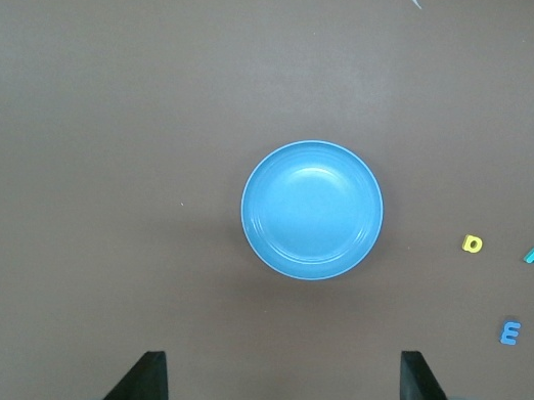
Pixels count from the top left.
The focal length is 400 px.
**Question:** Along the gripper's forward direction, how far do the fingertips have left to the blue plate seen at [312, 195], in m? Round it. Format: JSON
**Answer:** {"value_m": 0.41}

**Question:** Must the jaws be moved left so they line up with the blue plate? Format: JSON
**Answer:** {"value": false}

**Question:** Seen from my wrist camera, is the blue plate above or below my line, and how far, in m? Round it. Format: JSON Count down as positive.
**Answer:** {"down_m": -0.05}

